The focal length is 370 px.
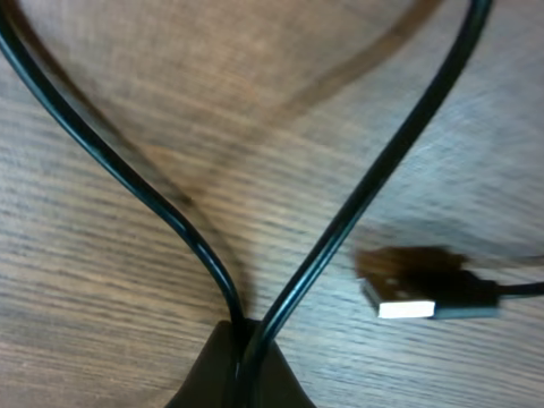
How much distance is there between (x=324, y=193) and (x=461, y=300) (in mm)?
43

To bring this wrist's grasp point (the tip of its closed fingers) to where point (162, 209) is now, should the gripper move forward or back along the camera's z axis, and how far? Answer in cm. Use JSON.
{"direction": "back", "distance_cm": 2.0}

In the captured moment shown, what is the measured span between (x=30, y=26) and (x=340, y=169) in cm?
6.3

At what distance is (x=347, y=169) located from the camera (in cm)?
8.0

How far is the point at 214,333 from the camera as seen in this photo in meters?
0.08

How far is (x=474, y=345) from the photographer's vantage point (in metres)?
0.12

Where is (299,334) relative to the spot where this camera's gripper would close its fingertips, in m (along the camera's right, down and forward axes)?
(0.016, 0.003, 0.011)

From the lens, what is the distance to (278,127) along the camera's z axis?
7.3 cm

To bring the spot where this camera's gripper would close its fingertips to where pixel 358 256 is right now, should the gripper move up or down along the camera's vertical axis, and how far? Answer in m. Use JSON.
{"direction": "up", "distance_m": 0.021}

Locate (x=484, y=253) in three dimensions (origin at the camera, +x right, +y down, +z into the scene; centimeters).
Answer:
(5.4, 1.3, 9.9)

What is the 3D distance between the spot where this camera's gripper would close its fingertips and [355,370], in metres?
0.04

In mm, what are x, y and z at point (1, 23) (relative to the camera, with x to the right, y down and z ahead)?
(-44, -29, 56)

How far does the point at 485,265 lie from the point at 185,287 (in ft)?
0.26

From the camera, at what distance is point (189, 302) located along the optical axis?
0.09 m

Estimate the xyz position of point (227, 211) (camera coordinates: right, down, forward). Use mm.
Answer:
(-10, 2, 81)

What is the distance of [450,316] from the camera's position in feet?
0.30

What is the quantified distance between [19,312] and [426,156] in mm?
104

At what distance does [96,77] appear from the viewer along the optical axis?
63 mm

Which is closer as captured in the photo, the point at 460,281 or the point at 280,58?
the point at 280,58

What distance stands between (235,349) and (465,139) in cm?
6.9

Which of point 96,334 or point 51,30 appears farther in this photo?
point 96,334

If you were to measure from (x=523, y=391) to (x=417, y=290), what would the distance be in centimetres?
8.2

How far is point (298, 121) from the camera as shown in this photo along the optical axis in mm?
73

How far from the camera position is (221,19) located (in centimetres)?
6.2
